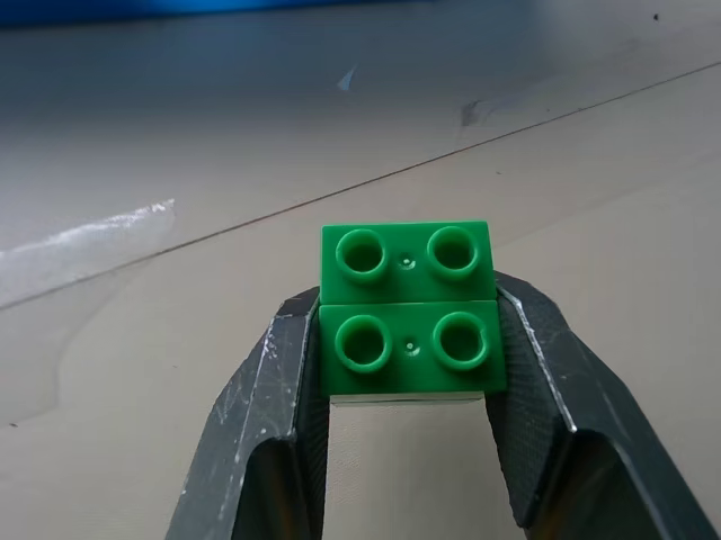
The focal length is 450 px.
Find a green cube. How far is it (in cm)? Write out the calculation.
Location: (381, 263)
Endpoints: (321, 265), (491, 260)
Size in pixels = √((491 - 321)² + (265 - 260)²) = 170 px
Physical size ≈ 3.3 cm
Distance = focal length × physical size / size in pixels = 450 × 3.3 / 170 = 8.7 cm
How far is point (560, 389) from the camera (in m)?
0.06
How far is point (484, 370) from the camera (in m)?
0.08
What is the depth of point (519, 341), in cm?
7.3
